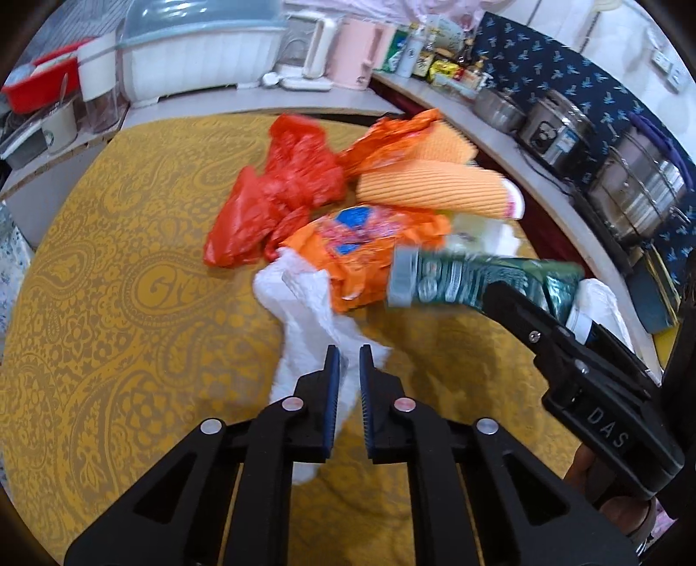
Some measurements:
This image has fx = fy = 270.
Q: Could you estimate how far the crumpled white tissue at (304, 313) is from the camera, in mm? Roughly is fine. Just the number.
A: 182
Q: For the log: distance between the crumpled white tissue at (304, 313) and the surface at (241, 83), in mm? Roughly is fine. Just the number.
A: 621
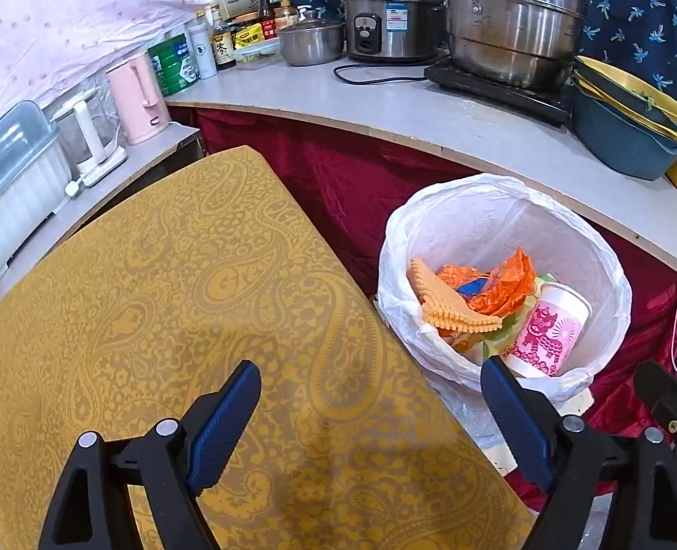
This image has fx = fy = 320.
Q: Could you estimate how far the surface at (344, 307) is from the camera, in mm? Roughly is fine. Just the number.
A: 271
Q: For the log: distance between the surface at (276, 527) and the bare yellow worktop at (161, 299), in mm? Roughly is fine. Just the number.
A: 247
